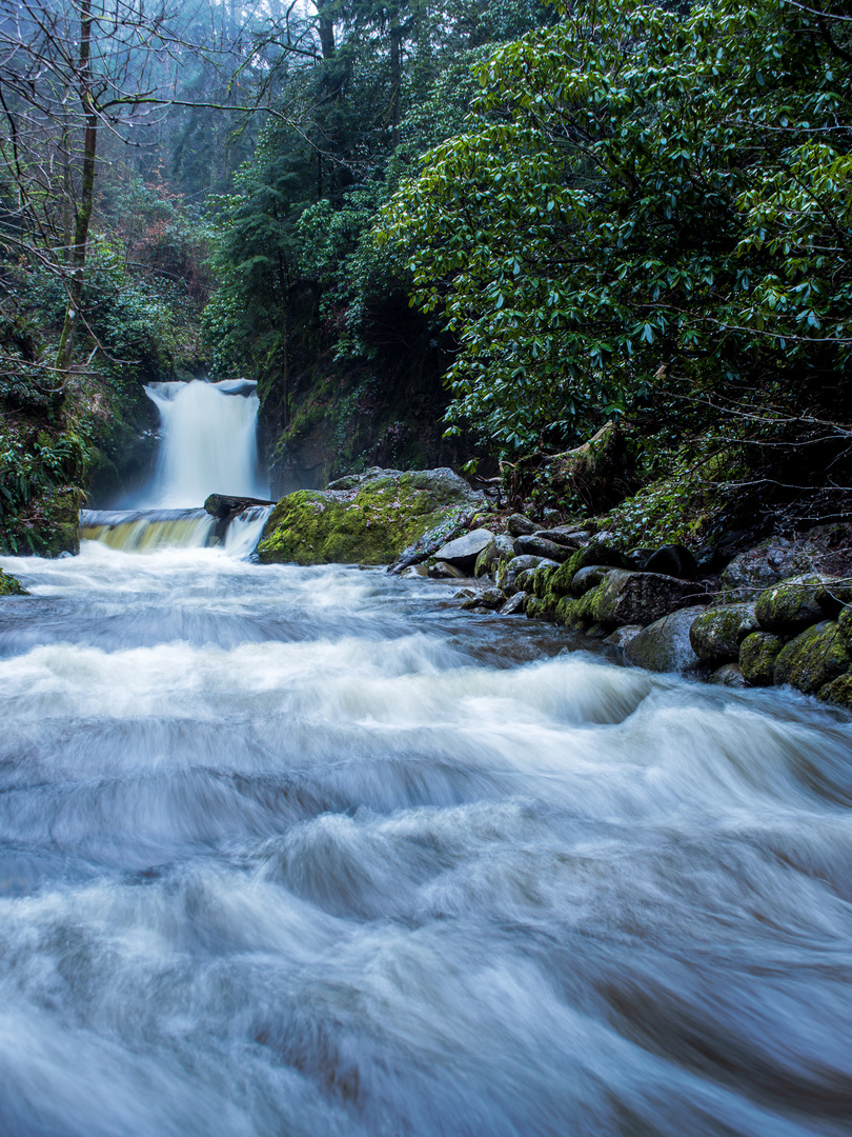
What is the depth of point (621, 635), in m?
5.432
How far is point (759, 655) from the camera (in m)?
4.172
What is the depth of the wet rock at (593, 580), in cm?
618.4
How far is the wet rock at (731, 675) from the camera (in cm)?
440.6
